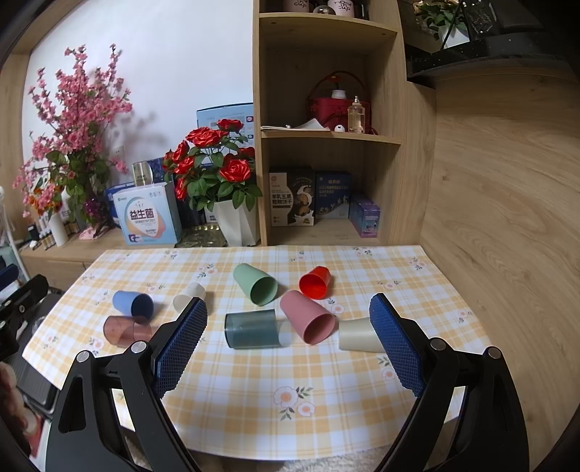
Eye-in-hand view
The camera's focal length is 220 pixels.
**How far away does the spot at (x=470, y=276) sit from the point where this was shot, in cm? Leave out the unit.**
42.9

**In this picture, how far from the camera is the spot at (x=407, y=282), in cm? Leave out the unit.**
53.1

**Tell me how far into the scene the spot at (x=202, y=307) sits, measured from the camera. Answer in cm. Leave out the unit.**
10.7

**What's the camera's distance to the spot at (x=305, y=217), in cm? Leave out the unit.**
89.2

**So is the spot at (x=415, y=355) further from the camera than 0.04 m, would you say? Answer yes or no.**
yes

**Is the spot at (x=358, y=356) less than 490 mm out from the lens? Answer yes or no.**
yes

